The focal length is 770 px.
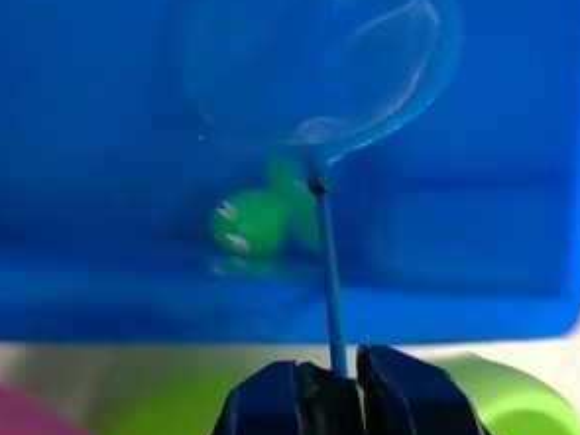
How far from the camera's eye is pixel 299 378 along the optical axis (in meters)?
0.08

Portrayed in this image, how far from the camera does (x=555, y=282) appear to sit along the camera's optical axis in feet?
0.68

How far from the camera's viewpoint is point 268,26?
0.659 ft

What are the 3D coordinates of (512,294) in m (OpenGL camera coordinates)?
(0.059, -0.021, -0.204)

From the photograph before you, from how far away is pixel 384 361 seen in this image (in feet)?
0.28

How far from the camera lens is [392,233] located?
0.742 ft

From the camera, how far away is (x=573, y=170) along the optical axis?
204 millimetres

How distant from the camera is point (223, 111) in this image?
0.20 meters

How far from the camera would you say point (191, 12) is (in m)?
0.20

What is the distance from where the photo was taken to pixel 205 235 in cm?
19.8
